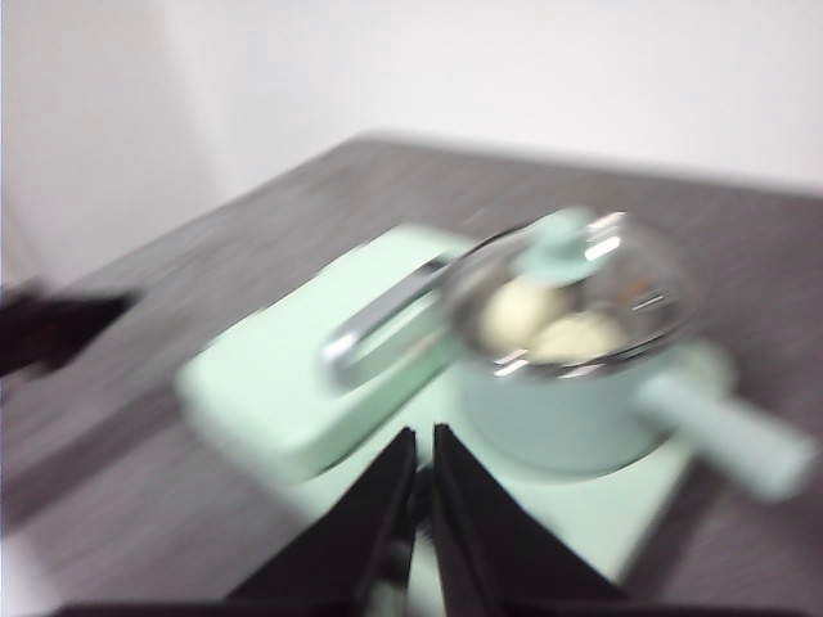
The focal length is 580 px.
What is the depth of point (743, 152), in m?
0.699
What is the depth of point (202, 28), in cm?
129.7
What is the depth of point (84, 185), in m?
1.391
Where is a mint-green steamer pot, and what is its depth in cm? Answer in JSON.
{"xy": [584, 417], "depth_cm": 32.7}
